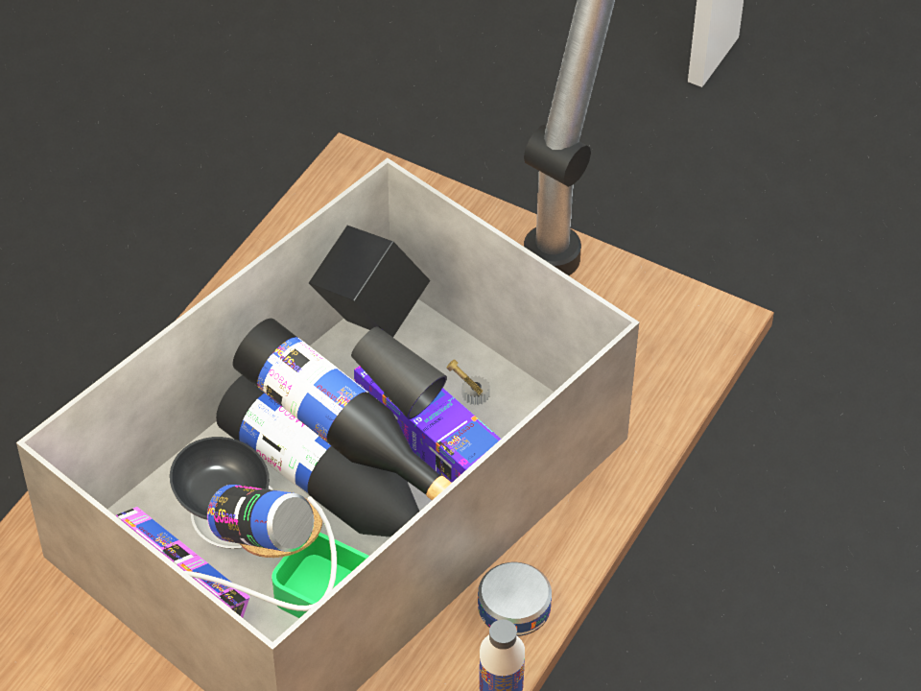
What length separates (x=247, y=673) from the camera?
7.832ft

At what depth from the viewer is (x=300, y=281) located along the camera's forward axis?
2.743m

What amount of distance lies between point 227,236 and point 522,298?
1.337m

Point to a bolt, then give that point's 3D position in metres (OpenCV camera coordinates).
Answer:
[463,376], at (0.004, 0.039, 2.761)

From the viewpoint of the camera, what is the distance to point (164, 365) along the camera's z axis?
2.605 m

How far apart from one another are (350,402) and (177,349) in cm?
21.6

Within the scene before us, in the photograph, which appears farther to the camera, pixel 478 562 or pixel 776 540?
pixel 776 540

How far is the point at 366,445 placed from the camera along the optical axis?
2.562 meters

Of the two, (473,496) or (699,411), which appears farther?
(699,411)

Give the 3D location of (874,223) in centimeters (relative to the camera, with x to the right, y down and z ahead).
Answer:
(74.0, -21.9, 398.8)

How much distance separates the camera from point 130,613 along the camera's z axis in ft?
8.324

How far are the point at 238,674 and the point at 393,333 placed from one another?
49.4 cm

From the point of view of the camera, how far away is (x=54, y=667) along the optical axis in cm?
253.7

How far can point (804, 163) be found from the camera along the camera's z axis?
408.4 centimetres

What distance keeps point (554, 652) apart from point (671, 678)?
0.860 metres

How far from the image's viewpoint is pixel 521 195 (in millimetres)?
4028

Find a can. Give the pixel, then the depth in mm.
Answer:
(515,596), 2560 mm

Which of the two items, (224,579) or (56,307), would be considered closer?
(224,579)

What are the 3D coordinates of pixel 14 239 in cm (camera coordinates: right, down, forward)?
(-78.9, -18.8, 395.1)
